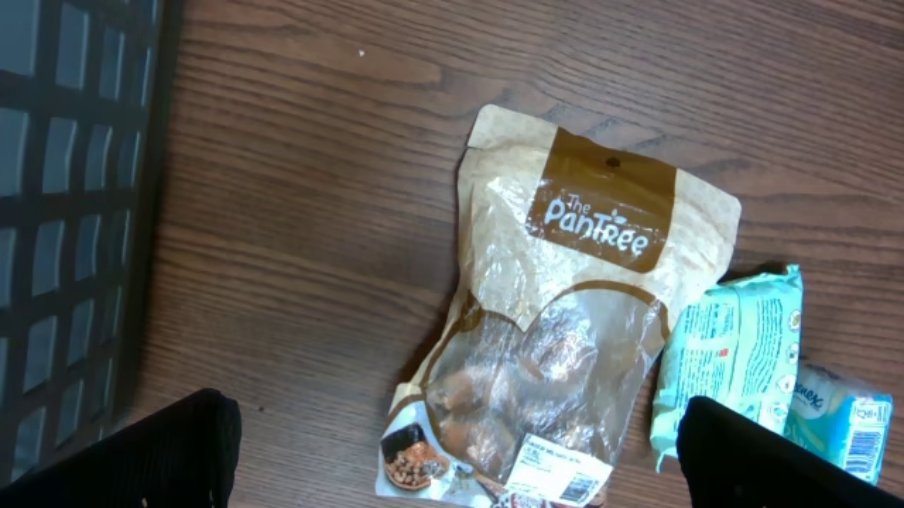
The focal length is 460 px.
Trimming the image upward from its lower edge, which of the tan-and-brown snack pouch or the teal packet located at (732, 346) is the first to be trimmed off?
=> The teal packet
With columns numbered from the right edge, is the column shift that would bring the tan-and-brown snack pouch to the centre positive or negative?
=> Positive
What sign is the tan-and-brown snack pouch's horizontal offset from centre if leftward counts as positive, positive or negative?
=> Negative
